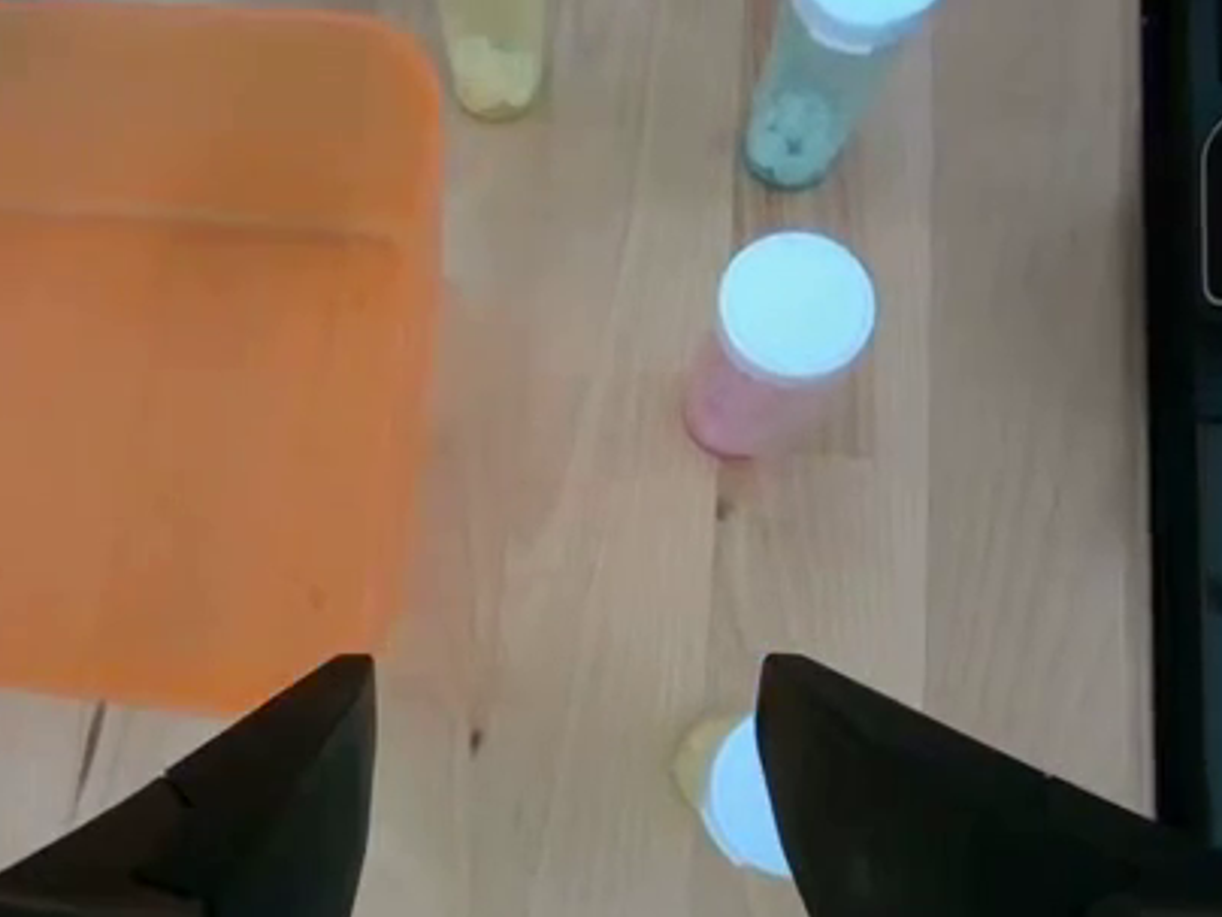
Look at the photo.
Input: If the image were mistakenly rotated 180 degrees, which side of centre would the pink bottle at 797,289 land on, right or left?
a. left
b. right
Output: a
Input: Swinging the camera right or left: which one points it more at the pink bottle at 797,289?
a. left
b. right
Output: b
